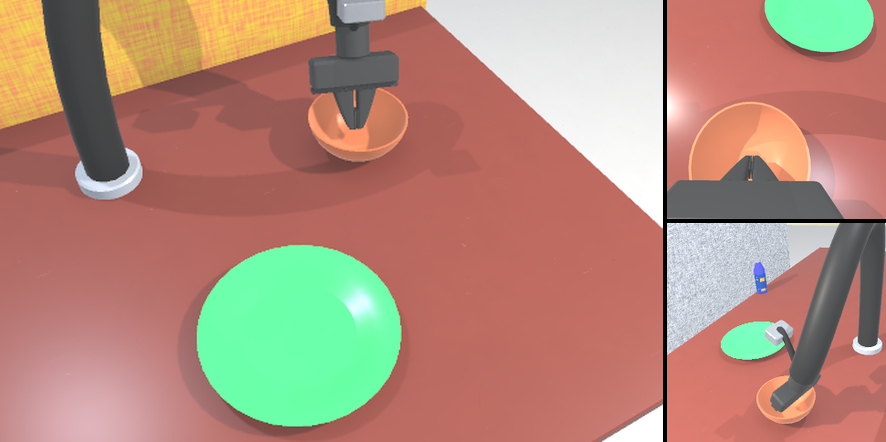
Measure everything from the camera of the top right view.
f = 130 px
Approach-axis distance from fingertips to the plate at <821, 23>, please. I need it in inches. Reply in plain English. The gripper's remaining advance to be level with the plate at <821, 23> is 5.9 inches.
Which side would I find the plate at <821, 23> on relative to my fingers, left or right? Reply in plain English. To reach the plate at <821, 23>, the hand has to go right.
